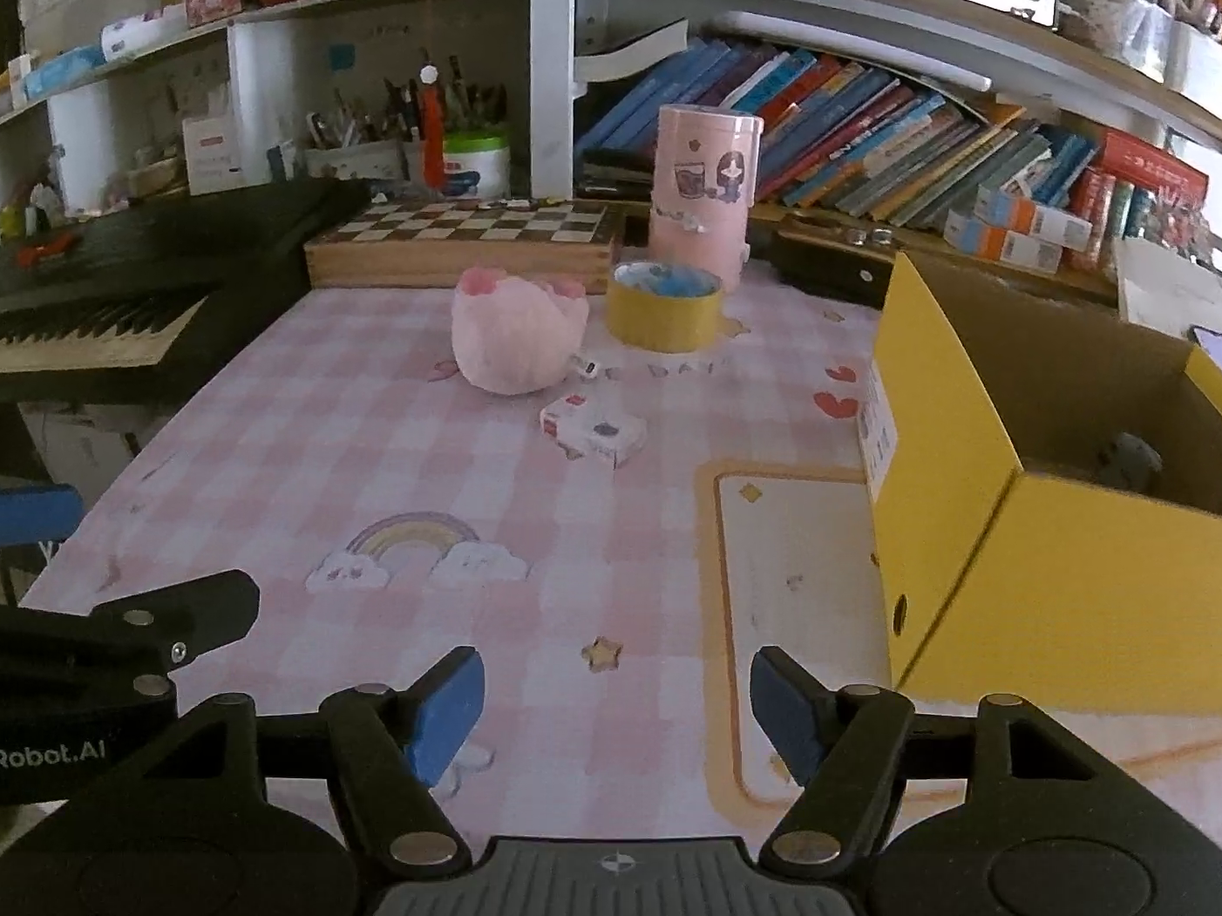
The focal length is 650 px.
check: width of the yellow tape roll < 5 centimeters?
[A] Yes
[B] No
B

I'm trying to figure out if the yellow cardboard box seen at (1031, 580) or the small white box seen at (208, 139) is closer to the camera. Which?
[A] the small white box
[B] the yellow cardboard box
B

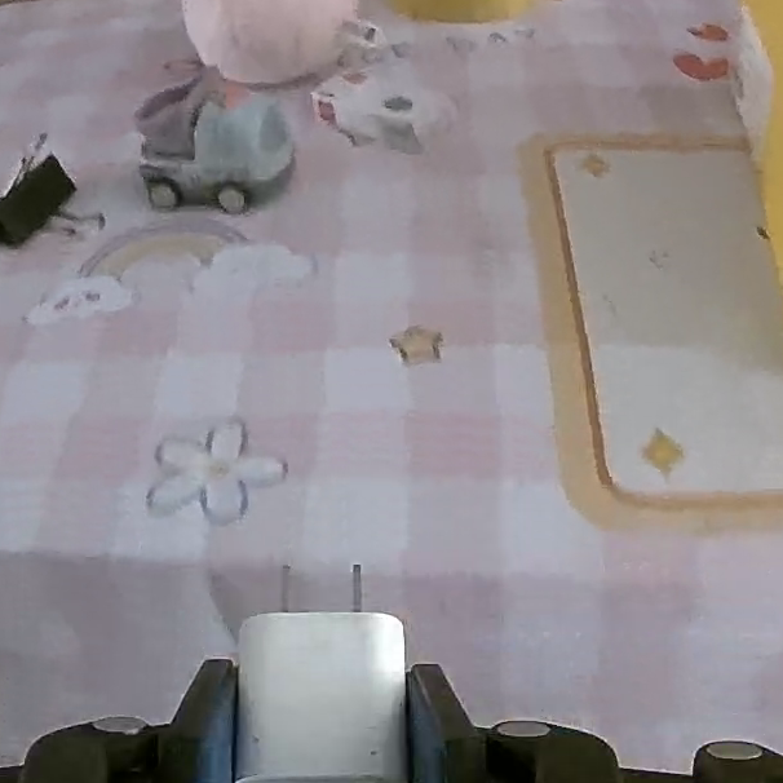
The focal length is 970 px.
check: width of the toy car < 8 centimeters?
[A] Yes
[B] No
A

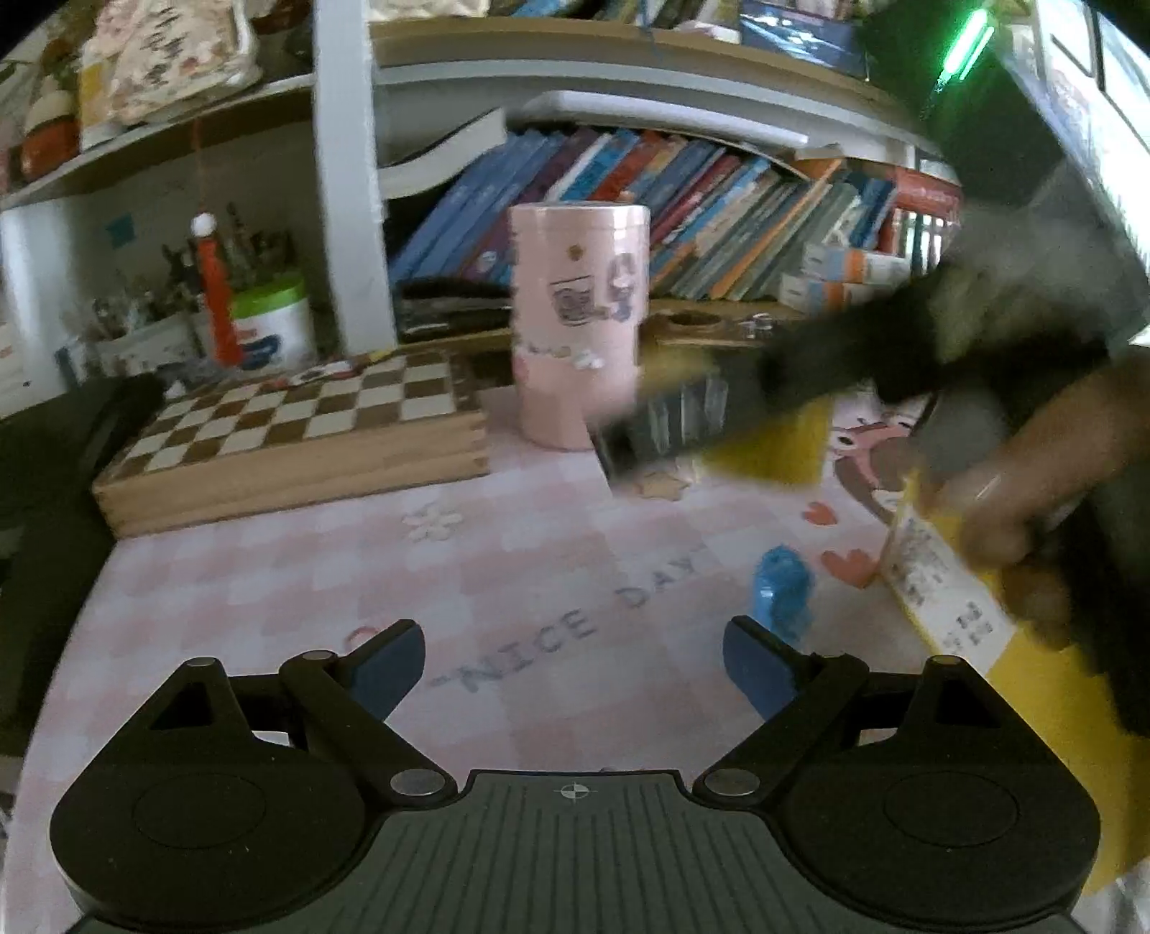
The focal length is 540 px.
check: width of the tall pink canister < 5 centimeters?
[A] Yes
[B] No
B

